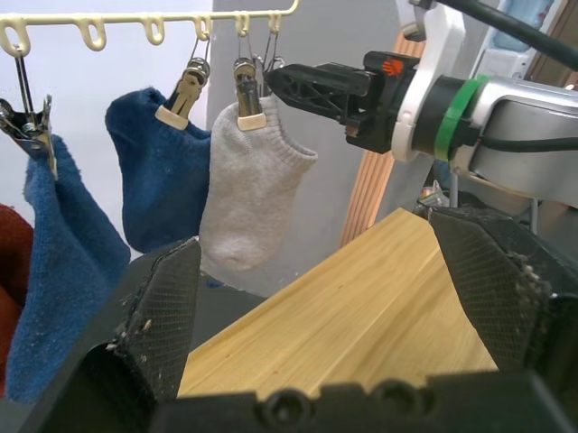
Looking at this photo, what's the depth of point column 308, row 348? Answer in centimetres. 32.1
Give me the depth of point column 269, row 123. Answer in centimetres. 26.2
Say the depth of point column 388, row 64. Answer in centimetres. 20.9
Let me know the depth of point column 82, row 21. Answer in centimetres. 17.9
